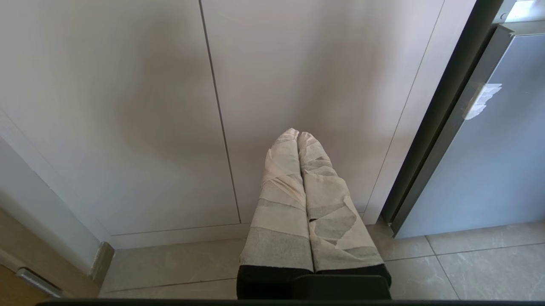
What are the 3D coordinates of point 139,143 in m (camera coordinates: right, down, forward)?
(-0.324, -0.028, 0.699)

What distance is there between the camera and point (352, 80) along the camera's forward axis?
64.1 cm

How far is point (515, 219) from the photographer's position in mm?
1044

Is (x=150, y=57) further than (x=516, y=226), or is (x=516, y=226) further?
(x=516, y=226)

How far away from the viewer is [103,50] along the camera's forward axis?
0.534m

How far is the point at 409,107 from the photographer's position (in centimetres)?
71.9

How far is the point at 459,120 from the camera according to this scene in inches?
26.16

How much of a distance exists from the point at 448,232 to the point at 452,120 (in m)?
0.610

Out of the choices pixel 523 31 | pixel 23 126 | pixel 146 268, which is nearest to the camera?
pixel 523 31

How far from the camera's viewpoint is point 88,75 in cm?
56.4

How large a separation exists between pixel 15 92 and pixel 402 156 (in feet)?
3.145

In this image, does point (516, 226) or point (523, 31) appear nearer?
point (523, 31)

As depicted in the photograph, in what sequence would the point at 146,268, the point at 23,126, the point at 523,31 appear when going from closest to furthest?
1. the point at 523,31
2. the point at 23,126
3. the point at 146,268

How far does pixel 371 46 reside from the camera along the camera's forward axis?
0.589m

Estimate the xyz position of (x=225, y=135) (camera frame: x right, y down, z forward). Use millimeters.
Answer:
(-116, -48, 718)

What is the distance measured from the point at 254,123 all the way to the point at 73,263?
675 mm

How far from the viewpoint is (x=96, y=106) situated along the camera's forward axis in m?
0.613

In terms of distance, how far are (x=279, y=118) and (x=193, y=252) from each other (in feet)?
2.128

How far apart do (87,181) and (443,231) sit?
47.40 inches

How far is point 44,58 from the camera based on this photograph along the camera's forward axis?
0.530 meters

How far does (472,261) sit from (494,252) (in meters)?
0.104

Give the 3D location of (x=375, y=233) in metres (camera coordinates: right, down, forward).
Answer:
(0.407, 0.306, 1.090)

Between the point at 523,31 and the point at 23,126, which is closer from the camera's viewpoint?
the point at 523,31
